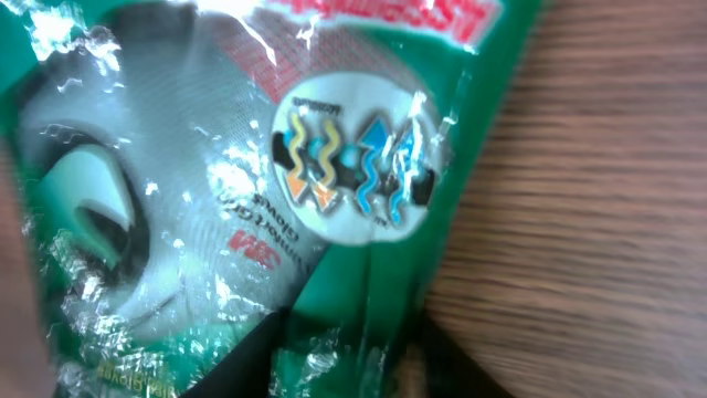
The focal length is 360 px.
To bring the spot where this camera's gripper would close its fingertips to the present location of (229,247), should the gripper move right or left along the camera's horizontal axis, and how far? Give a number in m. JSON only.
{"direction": "left", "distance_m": 0.033}

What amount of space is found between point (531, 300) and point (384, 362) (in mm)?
40

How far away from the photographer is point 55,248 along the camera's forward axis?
12.0 centimetres

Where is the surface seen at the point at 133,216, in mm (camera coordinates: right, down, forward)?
(-65, 5, 106)

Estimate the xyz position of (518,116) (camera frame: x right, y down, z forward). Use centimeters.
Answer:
(3.4, -1.6, 7.1)

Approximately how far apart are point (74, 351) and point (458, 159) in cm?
14.5

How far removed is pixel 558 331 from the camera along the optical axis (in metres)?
0.09

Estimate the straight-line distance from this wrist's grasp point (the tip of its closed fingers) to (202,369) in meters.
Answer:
0.05

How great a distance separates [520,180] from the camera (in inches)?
2.97

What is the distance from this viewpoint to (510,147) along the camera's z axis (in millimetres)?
74

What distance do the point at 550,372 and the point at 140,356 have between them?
0.403 feet

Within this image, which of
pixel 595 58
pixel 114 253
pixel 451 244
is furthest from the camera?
pixel 114 253

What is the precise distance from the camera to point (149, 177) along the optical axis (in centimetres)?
10.1

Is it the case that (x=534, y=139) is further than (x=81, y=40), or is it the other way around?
(x=81, y=40)

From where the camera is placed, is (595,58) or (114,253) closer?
(595,58)

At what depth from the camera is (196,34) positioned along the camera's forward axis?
0.09 metres

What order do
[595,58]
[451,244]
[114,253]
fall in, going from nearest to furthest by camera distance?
[595,58], [451,244], [114,253]

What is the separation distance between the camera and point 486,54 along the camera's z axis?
0.07 meters

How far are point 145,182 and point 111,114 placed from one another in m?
0.02

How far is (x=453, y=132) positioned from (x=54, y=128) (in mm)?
116

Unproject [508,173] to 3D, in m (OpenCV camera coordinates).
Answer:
(0.034, -0.005, 0.076)

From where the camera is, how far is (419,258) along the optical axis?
8.5cm

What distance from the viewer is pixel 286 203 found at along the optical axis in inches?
3.44

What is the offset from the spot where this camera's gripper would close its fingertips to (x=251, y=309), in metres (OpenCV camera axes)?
(-0.027, -0.004, 0.004)

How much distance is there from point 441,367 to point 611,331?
44 mm

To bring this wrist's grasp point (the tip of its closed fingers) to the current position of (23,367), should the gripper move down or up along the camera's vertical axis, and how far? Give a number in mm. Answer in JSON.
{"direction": "down", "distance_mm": 55}
